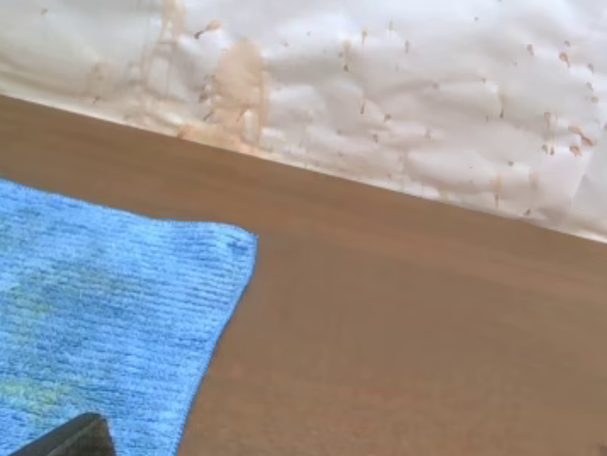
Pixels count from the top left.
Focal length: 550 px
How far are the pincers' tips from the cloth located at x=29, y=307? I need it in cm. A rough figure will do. 31
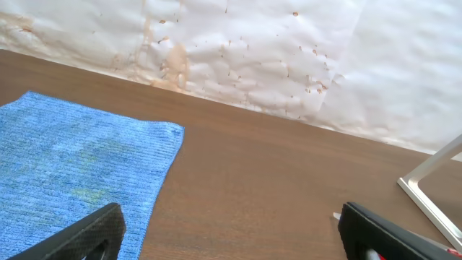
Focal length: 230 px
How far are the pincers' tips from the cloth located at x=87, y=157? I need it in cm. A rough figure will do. 31
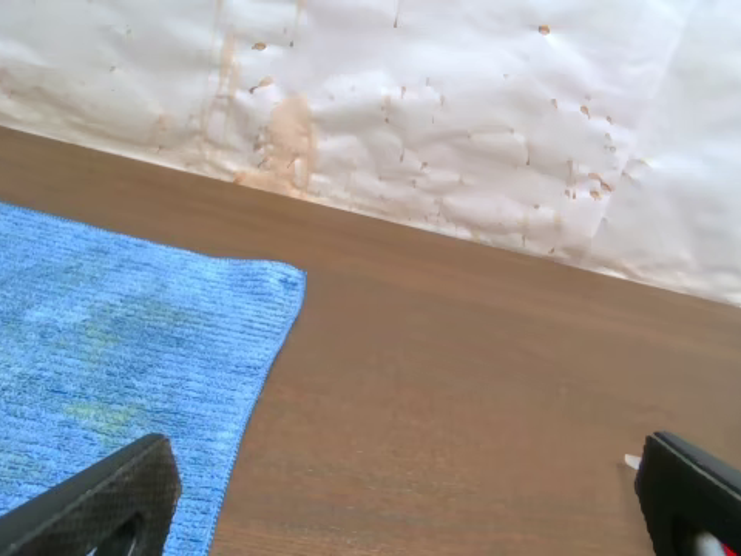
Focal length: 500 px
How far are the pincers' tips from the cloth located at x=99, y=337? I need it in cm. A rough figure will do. 31
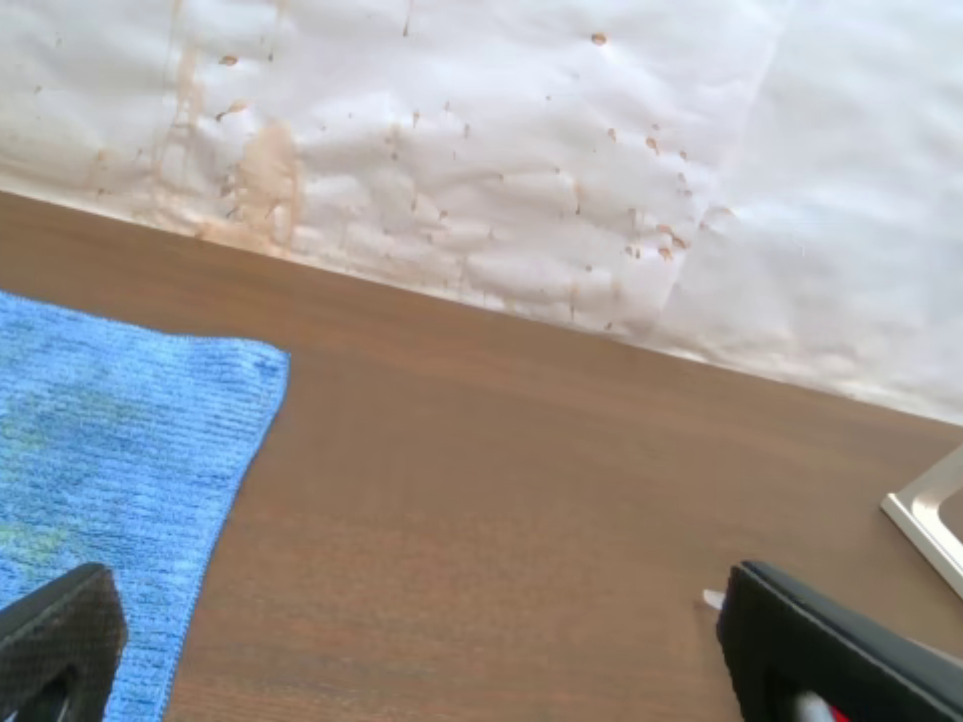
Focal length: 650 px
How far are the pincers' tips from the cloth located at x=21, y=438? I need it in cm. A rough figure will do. 31
